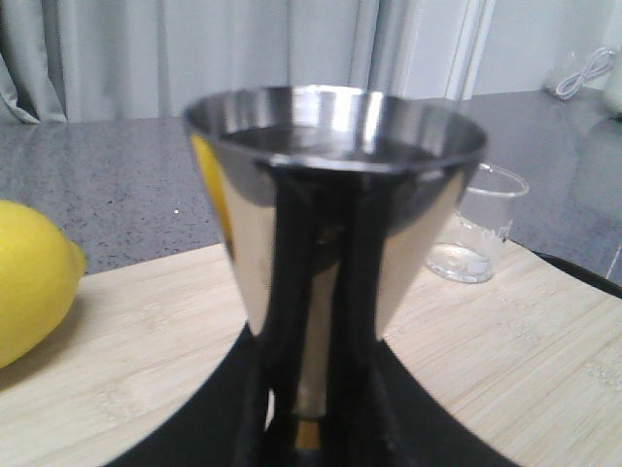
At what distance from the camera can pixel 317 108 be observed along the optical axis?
10.0 cm

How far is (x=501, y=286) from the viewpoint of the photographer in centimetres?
29.6

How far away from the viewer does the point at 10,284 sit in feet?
0.545

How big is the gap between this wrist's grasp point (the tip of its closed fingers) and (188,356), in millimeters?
112

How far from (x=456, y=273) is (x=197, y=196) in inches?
8.53

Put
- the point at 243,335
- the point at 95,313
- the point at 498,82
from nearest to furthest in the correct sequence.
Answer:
1. the point at 243,335
2. the point at 95,313
3. the point at 498,82

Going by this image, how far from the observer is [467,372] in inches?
8.80

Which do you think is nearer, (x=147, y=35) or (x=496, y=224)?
(x=496, y=224)

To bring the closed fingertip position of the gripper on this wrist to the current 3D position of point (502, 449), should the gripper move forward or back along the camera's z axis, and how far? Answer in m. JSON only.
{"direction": "forward", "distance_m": 0.071}

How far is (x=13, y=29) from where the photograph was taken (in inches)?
17.83

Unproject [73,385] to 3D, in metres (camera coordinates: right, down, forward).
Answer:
(-0.092, 0.067, 0.188)

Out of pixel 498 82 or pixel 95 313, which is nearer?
pixel 95 313

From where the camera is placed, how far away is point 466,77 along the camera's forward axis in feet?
2.951

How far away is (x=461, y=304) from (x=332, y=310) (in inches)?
8.83

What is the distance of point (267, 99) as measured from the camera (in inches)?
3.76

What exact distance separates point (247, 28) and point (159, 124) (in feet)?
0.536

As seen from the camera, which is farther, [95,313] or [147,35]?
[147,35]

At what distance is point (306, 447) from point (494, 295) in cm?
23.1

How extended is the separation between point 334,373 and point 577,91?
117.4cm

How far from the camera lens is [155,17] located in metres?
0.556

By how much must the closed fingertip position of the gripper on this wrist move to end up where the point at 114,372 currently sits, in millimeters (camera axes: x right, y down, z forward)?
(-80, 31, 80)

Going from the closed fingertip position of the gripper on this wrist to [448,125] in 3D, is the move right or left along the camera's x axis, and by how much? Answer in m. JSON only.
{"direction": "right", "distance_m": 0.027}

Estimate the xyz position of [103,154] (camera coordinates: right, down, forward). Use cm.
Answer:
(-19.6, -5.6, 45.4)

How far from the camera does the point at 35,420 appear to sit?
172 millimetres

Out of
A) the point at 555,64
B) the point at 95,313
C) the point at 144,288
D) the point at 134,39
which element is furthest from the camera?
the point at 555,64

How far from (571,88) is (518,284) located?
89.2cm

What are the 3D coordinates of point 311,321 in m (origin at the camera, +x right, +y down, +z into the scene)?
(0.000, 0.016, 0.069)
